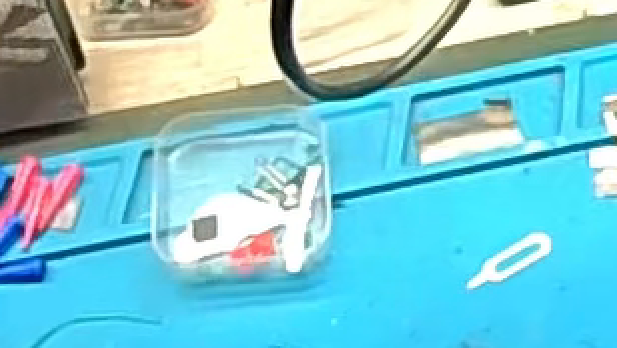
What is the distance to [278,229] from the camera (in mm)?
426

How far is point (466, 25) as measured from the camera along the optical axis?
18.22 inches

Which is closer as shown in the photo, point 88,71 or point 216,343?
point 216,343

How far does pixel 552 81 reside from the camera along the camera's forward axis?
1.469 feet

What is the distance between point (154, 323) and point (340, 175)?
3.28 inches

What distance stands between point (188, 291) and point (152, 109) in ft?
0.286

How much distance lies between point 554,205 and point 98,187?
0.165 meters

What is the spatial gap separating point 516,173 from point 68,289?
0.165 m

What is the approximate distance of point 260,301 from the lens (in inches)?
16.42

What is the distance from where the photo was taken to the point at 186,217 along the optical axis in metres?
0.428

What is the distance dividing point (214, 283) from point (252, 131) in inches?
2.35

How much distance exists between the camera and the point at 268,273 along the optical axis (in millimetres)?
421

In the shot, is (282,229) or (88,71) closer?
(282,229)

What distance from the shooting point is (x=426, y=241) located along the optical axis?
0.422m

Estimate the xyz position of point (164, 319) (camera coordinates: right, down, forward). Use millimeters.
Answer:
(-49, 50, 417)

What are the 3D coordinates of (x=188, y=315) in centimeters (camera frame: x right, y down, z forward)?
(-4.1, 4.8, 41.6)

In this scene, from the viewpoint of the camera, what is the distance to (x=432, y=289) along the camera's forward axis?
41.3 centimetres

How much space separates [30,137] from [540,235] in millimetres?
196

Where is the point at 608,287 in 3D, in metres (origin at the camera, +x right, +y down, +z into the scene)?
(0.102, 0.038, 0.406)

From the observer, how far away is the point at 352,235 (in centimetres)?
42.4
